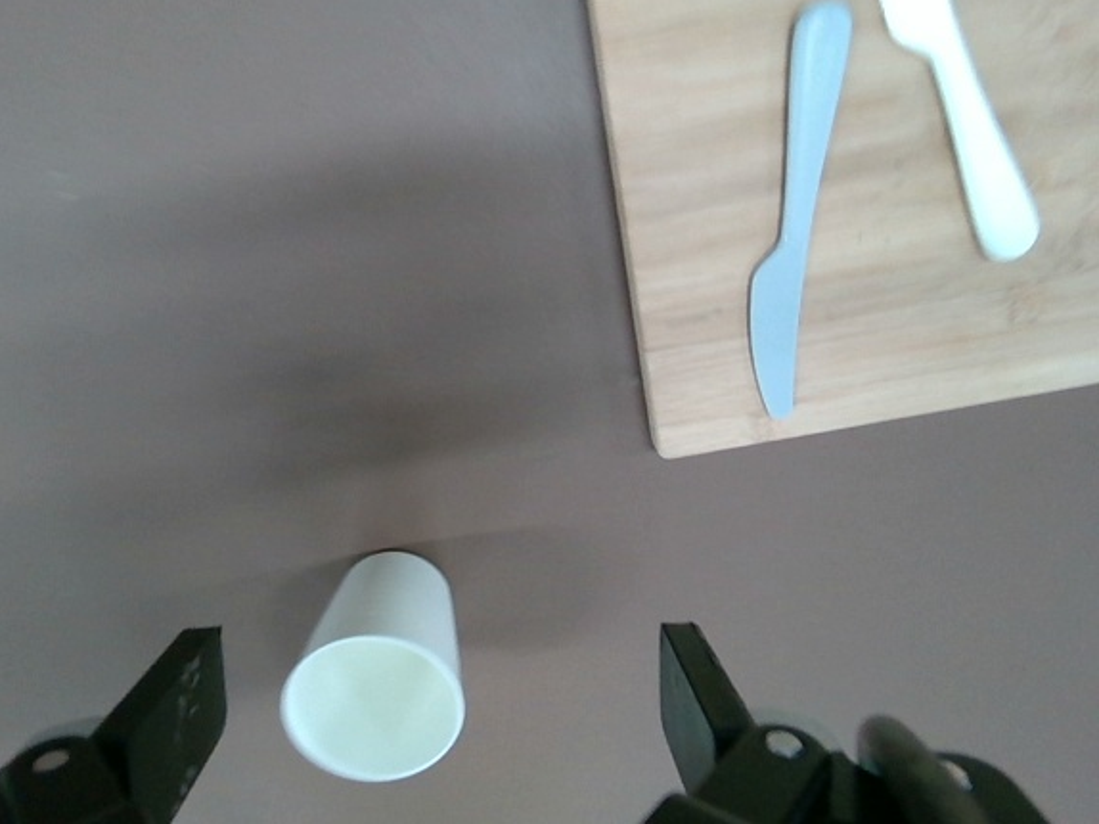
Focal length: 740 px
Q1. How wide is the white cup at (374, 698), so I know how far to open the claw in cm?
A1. 7 centimetres.

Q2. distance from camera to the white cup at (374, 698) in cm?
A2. 35 centimetres.

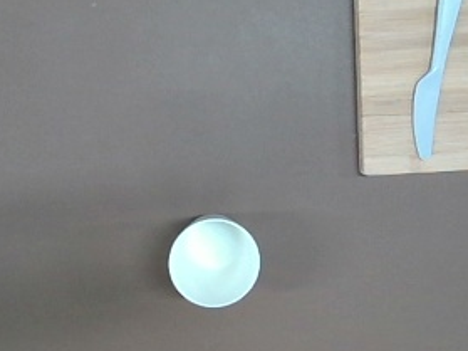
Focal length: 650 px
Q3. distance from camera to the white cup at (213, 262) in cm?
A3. 60 centimetres.

